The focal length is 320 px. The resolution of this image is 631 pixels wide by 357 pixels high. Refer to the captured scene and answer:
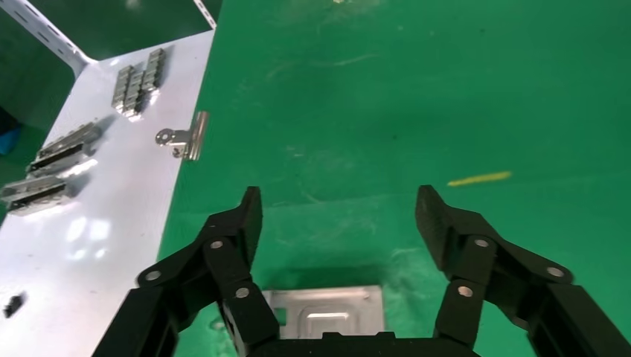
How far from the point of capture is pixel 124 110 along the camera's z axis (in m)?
0.609

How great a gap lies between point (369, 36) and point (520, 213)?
24.5cm

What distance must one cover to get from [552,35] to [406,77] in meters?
0.139

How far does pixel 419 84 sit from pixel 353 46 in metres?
0.095

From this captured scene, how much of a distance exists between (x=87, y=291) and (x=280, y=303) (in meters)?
0.349

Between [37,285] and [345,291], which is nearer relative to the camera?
[345,291]

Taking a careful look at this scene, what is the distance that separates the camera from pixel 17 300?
48.8cm

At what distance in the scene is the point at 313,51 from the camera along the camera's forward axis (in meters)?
0.384

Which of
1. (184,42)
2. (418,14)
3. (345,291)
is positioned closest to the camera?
(345,291)

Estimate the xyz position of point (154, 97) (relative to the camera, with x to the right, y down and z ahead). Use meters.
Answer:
(-0.306, -0.160, 0.608)

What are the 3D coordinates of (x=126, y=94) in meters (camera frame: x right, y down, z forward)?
(-0.373, -0.174, 0.630)

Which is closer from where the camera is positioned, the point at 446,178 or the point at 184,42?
the point at 446,178

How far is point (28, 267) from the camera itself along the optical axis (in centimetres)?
51.1

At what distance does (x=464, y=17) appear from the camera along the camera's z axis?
13.46 inches

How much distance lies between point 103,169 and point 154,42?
0.990 ft

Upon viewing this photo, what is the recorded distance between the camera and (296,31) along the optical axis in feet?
1.332

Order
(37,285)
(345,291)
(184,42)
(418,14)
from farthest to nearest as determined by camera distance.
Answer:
1. (184,42)
2. (37,285)
3. (418,14)
4. (345,291)

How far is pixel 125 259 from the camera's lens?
457 mm

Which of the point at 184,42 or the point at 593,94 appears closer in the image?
the point at 593,94

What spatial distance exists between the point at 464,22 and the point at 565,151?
17.0 centimetres

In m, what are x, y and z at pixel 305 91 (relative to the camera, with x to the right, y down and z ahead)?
(-0.012, -0.102, 0.363)

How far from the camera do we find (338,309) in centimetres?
25.9

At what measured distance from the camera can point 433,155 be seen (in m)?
0.291
